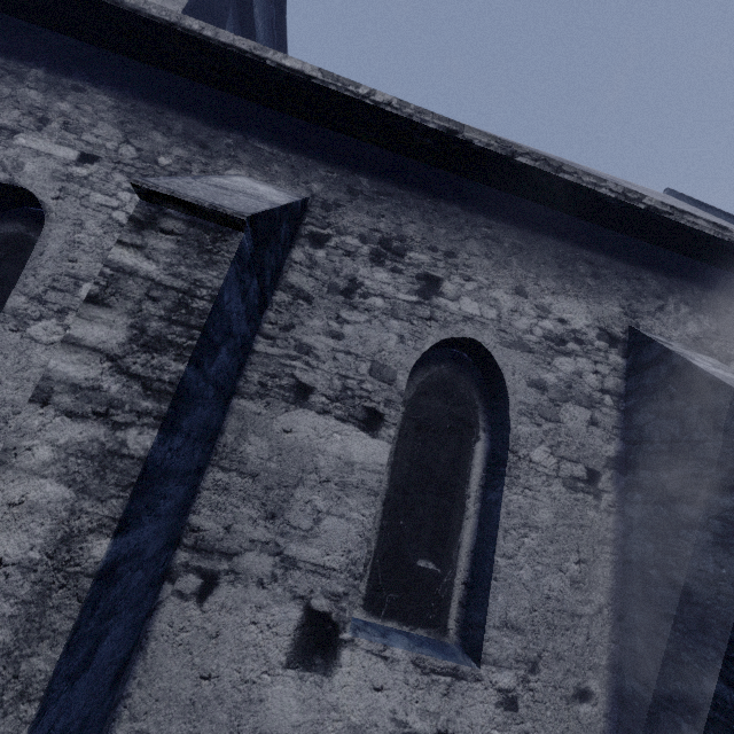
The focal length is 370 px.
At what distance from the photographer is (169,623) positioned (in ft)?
8.63

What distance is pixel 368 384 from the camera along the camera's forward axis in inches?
130

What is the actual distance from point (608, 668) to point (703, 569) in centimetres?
118

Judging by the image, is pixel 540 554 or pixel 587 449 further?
pixel 587 449

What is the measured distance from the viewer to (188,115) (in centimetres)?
375

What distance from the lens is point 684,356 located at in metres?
3.25

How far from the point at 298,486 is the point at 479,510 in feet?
5.89

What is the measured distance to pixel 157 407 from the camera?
6.12 ft

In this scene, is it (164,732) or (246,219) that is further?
(164,732)

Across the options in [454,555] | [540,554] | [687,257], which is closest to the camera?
[540,554]

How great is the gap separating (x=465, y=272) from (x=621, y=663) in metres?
3.65

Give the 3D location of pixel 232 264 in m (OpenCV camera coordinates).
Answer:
(-0.80, -0.61, 2.19)

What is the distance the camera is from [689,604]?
2637mm

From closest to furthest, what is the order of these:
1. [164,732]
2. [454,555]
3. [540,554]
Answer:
[164,732]
[540,554]
[454,555]

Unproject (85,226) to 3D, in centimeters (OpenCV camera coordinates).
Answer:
(-252, -126, 328)

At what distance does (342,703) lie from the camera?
267 centimetres

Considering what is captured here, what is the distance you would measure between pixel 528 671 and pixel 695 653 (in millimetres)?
1147

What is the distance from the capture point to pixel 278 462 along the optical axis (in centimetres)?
302

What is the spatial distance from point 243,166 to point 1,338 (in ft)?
8.43

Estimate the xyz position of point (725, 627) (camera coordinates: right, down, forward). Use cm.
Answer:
(234, 170, 240)

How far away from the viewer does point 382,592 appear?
3.25m

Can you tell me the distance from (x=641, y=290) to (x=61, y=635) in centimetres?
540

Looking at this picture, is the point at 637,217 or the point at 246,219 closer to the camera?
the point at 246,219
